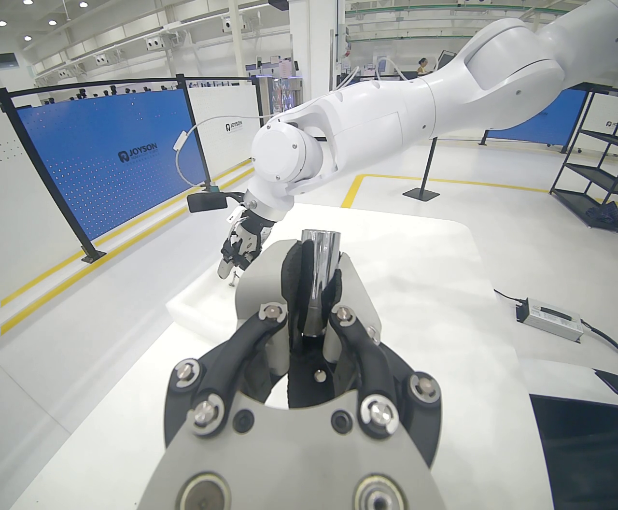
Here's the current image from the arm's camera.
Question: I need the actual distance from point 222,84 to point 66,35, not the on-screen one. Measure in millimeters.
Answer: The distance is about 5390 mm.

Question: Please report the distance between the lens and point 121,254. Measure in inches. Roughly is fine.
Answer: Close to 71 in.

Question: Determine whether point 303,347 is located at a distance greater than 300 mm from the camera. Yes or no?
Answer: No

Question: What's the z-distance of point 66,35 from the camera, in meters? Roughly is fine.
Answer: Close to 4.37 m.

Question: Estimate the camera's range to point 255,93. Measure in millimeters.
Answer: 3346 mm.

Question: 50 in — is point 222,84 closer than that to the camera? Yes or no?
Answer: No

